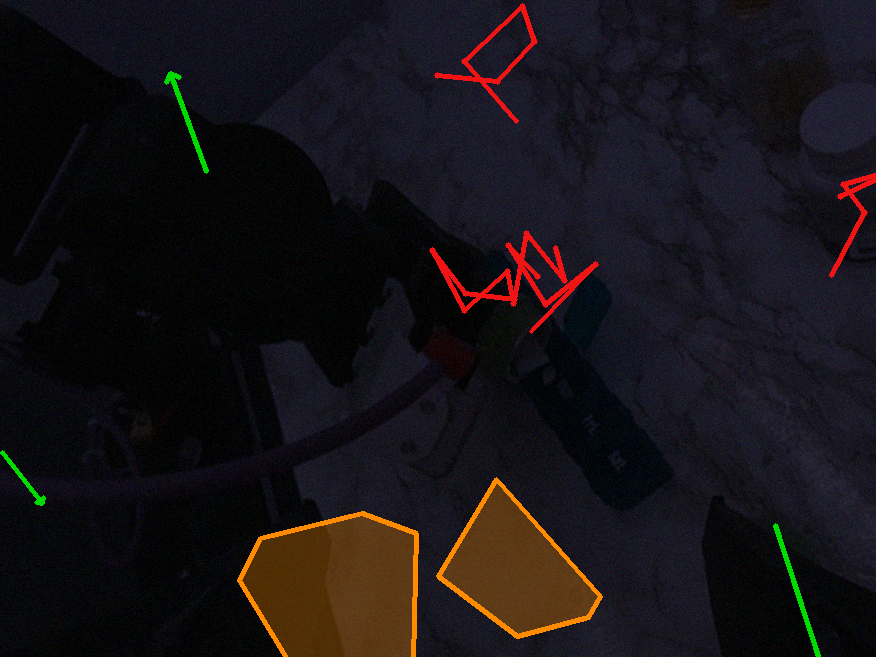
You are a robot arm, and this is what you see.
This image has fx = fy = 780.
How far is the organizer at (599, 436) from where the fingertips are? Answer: 10.6 inches
